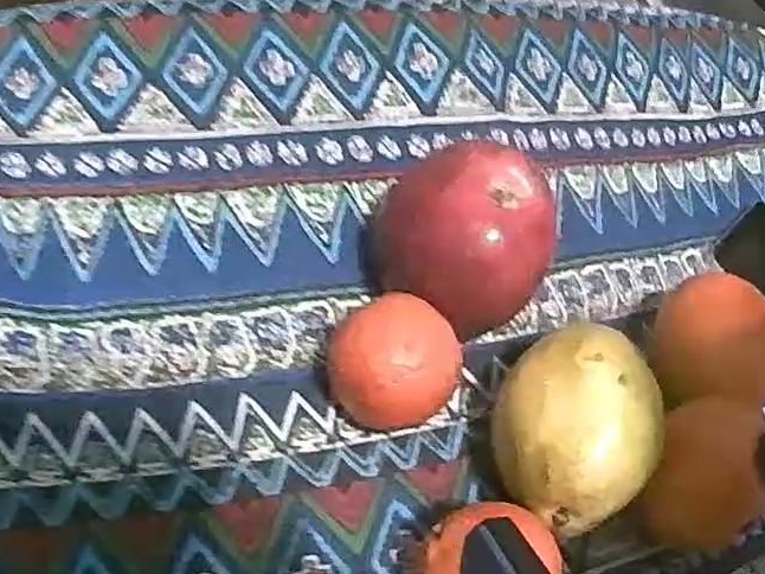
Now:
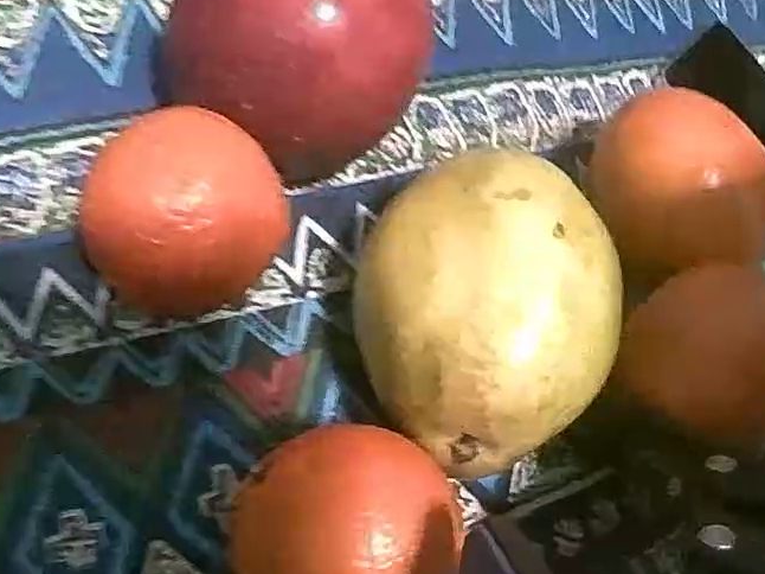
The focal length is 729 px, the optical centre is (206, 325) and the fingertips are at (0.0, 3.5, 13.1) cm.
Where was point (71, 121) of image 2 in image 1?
[306, 288]
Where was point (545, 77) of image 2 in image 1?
[624, 259]
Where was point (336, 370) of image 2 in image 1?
[477, 470]
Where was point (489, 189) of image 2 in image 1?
[580, 354]
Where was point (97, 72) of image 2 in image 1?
[322, 252]
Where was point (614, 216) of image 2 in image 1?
[664, 367]
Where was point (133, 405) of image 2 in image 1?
[351, 488]
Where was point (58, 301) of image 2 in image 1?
[302, 415]
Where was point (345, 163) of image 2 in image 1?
[489, 329]
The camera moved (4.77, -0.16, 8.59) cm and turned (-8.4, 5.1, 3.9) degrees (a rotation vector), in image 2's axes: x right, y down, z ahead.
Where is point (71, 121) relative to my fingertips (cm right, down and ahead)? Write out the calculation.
Same point in image 1: (306, 288)
Lens distortion: small
Without the rotation = (306, 288) rotated by (8.4, -5.1, -3.9) degrees = (235, 175)
Shift in x = 235 - 71 = 164 px
Pixels from centre = 235 - 206 = 29 px
Depth = (focal length * move right - pixels from centre * move ahead) / shift = (729 * 4.77 - 29 * 8.59) / 164 = (3477.33 - 249.11) / 164 = 3228.22 / 164 = 19.7 cm
Right of the camera ~ -3.8 cm
Down from the camera ~ -5.7 cm
Offset = (right, down, depth) - fingertips = (-3.8, -5.7, 19.7) - (0.0, 3.5, 13.1) = (-3.8, -9.2, 6.6) cm
Would closing now pinch that exact spot? no
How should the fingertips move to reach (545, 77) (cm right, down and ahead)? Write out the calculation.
Same point in image 1: (624, 259)
Lens distortion: too large to triangulate
Depth ~ 23.1 cm
Right of the camera ~ 12.2 cm
Down from the camera ~ -8.9 cm
Offset = (right, down, depth) - fingertips = (12.2, -8.9, 23.1) - (0.0, 3.5, 13.1) = (12.2, -12.4, 10.0) cm
Would closing now pinch that exact spot? no
